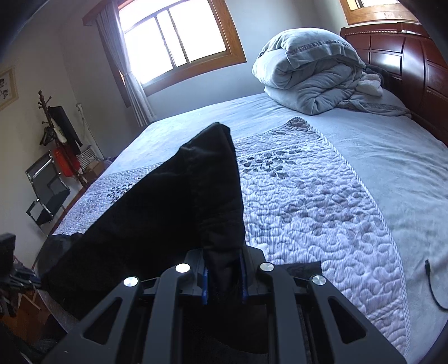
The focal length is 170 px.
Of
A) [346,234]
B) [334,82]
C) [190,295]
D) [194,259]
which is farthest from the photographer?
[334,82]

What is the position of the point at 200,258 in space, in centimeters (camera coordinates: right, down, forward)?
(-1.3, 3.8, 9.2)

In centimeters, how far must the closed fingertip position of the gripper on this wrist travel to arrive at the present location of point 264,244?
17.8

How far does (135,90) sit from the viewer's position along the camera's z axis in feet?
5.264

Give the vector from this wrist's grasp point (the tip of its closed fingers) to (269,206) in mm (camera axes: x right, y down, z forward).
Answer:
(94, -2, 222)

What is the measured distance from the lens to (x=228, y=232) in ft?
0.332

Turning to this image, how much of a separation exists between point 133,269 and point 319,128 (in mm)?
681

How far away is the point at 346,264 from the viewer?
0.641 ft

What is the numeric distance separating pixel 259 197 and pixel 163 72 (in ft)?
6.750

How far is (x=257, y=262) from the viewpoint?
0.088 meters

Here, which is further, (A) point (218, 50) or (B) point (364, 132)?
(A) point (218, 50)

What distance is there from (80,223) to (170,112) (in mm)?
1703

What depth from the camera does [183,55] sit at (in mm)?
1483

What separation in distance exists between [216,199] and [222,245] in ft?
0.092

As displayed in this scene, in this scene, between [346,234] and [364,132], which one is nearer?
[346,234]

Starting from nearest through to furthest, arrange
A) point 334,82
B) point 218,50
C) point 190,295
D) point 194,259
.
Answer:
point 190,295 → point 194,259 → point 334,82 → point 218,50

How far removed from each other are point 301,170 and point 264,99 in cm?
92.2

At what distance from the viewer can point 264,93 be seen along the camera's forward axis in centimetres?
129.2

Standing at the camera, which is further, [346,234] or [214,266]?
[346,234]

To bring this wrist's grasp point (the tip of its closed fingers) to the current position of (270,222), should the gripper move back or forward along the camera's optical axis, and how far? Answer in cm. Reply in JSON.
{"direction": "forward", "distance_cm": 18.6}

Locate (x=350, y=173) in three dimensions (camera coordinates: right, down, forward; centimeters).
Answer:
(30.5, -4.1, 32.8)

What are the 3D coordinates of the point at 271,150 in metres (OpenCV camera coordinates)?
(0.157, -0.131, 0.535)

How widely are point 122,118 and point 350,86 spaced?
2.443 meters

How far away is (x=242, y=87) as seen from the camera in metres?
1.659

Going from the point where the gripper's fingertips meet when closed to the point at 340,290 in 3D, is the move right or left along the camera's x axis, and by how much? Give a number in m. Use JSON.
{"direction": "right", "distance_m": 0.166}

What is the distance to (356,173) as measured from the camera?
0.323m

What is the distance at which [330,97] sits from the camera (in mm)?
625
